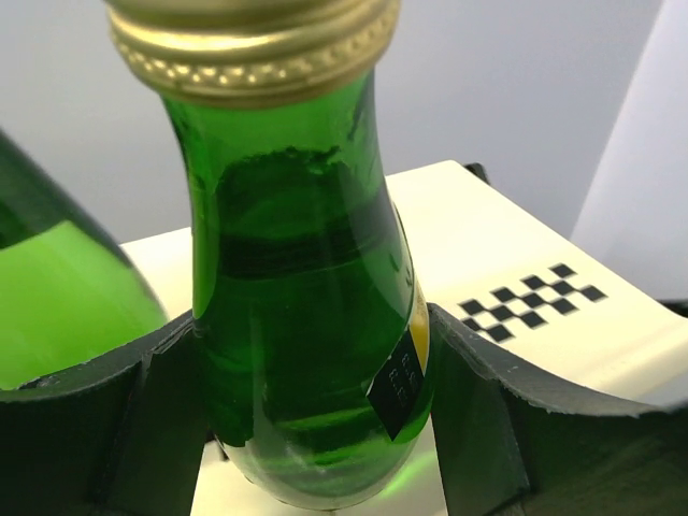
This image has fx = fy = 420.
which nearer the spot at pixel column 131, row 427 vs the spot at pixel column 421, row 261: the spot at pixel column 131, row 427
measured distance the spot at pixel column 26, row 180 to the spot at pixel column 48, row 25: 27.8 centimeters
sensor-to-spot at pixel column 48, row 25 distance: 32.1 centimeters
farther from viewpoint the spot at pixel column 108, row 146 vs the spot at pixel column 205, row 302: the spot at pixel column 108, row 146
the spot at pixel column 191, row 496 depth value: 11.3 centimeters
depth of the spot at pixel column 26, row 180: 13.0 centimeters
